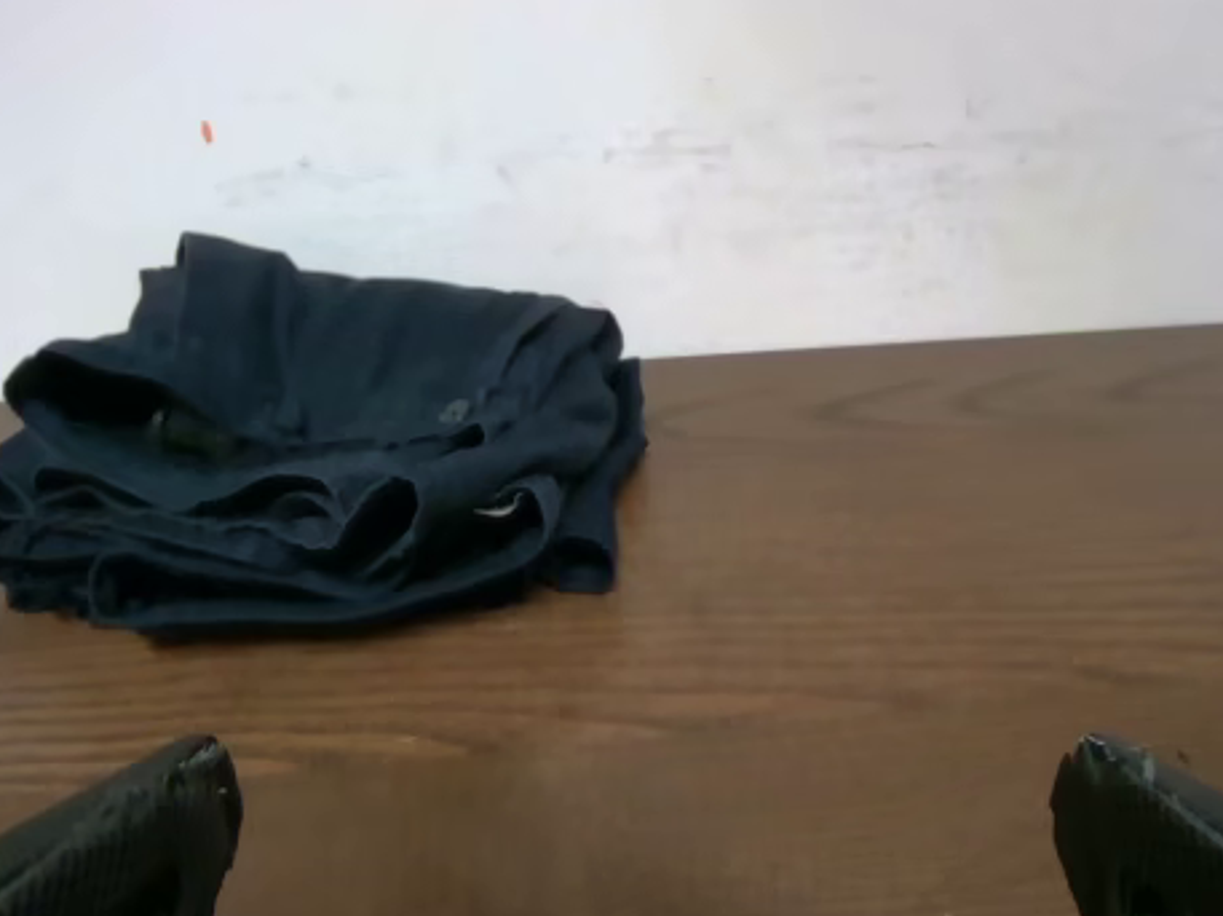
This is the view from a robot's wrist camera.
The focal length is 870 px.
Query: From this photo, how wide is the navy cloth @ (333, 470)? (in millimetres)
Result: 258 mm
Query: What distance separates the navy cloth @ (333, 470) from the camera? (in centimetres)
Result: 34.8 cm
